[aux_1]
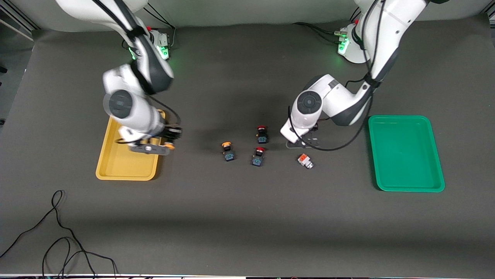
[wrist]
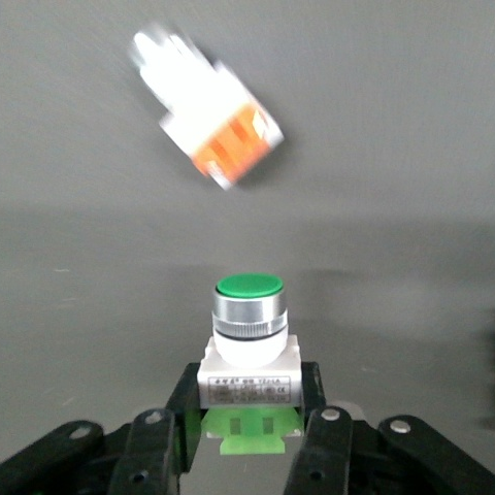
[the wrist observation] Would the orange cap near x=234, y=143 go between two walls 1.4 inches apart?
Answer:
Yes.
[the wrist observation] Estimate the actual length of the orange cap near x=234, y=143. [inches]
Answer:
Approximately 1.3 inches.
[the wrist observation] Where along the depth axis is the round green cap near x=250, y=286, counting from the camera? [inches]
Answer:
Approximately 5.7 inches.
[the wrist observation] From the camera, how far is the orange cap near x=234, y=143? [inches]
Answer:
Approximately 6.6 inches.
